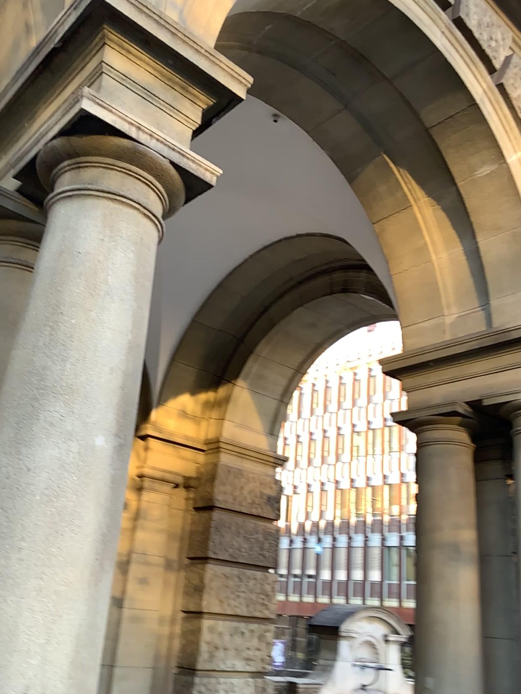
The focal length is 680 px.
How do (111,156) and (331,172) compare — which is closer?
(111,156)

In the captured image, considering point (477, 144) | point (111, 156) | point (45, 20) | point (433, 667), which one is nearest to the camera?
point (111, 156)

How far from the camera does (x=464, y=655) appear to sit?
3.81 metres

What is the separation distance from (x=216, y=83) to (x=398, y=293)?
285 cm

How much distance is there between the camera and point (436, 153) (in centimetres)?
436

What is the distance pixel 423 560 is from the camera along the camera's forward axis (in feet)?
13.4

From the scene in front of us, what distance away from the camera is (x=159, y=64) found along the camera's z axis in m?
2.24

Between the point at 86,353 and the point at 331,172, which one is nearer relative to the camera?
the point at 86,353

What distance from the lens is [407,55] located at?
3.88 m

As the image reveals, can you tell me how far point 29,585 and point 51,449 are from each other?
34 cm

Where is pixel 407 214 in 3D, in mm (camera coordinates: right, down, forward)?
(1013, -916, 4678)

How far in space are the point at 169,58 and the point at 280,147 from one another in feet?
8.45

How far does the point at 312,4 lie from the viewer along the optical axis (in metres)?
3.43

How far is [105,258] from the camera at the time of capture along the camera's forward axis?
6.52ft

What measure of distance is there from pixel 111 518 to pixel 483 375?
3.02m

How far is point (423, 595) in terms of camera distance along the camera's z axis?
4.02 meters

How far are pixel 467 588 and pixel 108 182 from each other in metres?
3.15

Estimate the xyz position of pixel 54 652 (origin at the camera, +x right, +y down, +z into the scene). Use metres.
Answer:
(-0.48, 0.72, 1.57)

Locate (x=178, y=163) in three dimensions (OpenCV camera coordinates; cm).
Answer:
(-26, -59, 218)

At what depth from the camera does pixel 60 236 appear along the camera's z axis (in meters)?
2.01

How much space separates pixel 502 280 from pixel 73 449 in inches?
130

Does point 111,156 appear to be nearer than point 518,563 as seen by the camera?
Yes

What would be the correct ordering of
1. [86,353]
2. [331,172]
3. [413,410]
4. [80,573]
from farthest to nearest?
[331,172], [413,410], [86,353], [80,573]
